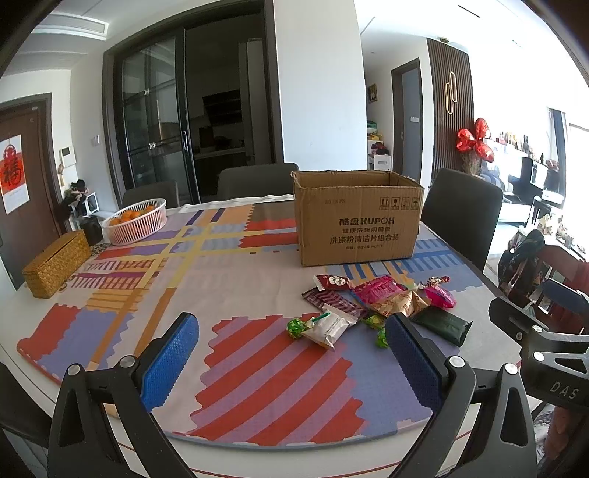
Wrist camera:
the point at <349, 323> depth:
27.9 cm
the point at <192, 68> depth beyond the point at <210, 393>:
235.9 cm
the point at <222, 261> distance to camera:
46.2 cm
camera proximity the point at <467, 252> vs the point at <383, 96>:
the point at <467, 252>
